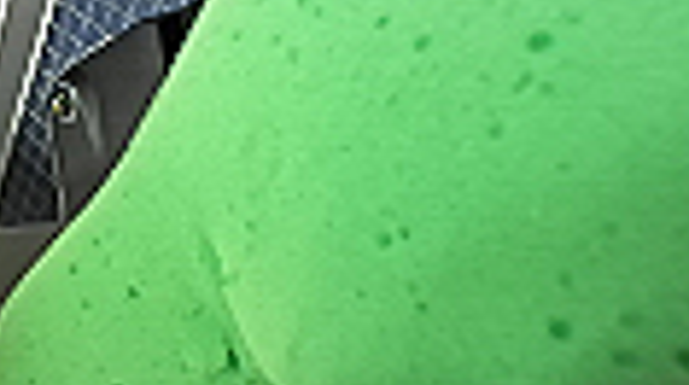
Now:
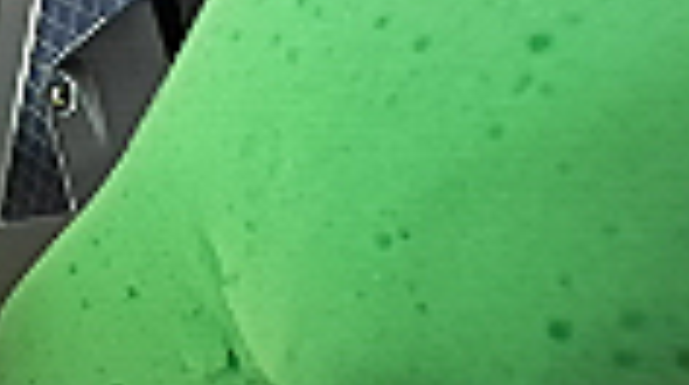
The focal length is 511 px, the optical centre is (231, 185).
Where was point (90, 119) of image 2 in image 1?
[88, 130]
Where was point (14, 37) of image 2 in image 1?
[24, 44]
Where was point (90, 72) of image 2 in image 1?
[92, 85]
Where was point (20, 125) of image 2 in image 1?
[20, 129]
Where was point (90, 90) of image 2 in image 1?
[90, 102]
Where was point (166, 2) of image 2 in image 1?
[171, 26]
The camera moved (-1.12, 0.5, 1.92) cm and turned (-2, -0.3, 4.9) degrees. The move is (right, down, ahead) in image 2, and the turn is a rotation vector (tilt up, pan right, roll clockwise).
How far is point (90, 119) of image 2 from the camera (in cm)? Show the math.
Same point in image 1: (88, 130)
Lens distortion: small
With the camera's turn undone = (88, 130) rotated by (2, 0.3, -4.9) degrees = (85, 124)
Disparity in x = 85 - 90 = -5 px, too small to triangulate
Depth ≈ 66.2 cm
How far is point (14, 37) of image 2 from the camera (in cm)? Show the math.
Same point in image 1: (24, 44)
Lens distortion: small
With the camera's turn undone = (24, 44) rotated by (2, 0.3, -4.9) degrees = (13, 43)
Disparity in y = 43 - 37 = 6 px, too small to triangulate
Depth ≈ 112.4 cm
